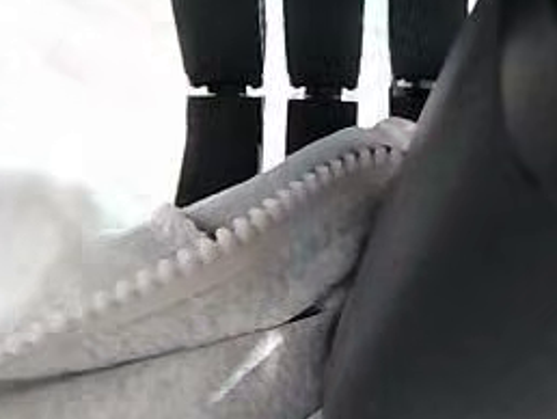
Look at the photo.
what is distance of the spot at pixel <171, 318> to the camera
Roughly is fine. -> 4 inches.
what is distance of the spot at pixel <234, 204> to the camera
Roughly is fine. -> 4 inches.
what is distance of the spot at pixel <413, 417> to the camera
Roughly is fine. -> 3 inches.
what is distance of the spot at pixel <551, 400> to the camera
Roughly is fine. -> 3 inches.
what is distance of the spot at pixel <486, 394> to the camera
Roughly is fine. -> 3 inches.
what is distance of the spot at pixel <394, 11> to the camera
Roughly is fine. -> 5 inches.
